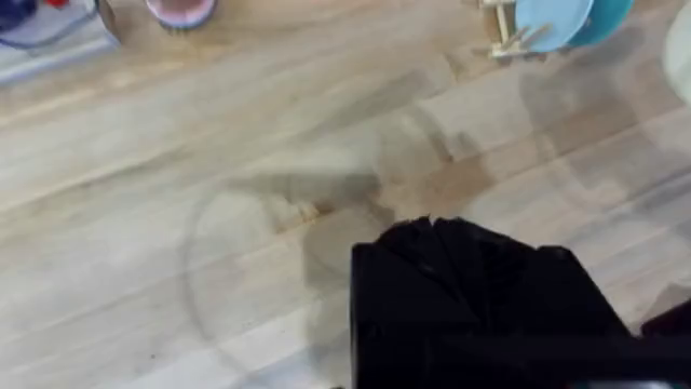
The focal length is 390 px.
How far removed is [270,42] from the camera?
1.571 ft

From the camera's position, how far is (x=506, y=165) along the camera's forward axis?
0.50 metres

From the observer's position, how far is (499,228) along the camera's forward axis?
0.50 metres

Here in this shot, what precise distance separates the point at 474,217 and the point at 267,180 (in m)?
0.26

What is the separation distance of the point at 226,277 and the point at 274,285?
5.7cm

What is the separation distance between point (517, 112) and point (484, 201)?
0.12 m

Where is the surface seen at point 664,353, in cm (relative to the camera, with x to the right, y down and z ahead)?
(8.4, 4.1, 10.3)

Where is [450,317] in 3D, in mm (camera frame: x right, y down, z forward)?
(37, 40, 133)

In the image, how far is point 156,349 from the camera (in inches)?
17.51

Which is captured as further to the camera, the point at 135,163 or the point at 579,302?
the point at 135,163

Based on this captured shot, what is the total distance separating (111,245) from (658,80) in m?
0.73

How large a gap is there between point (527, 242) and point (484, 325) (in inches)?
16.41

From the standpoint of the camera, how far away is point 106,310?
0.44 m

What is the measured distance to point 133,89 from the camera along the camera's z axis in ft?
1.50

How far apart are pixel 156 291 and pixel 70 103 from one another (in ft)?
0.77

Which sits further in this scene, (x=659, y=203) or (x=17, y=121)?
(x=659, y=203)

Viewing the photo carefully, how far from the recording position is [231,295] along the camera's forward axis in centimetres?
45.7

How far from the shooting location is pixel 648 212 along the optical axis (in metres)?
0.52

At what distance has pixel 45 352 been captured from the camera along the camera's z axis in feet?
1.42

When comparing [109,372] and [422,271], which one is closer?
[422,271]

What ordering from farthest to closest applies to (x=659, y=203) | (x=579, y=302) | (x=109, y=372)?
(x=659, y=203) → (x=109, y=372) → (x=579, y=302)

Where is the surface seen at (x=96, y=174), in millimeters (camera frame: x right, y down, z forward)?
(-279, -27, 447)

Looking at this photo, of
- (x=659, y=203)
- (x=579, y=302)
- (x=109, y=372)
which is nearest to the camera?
(x=579, y=302)
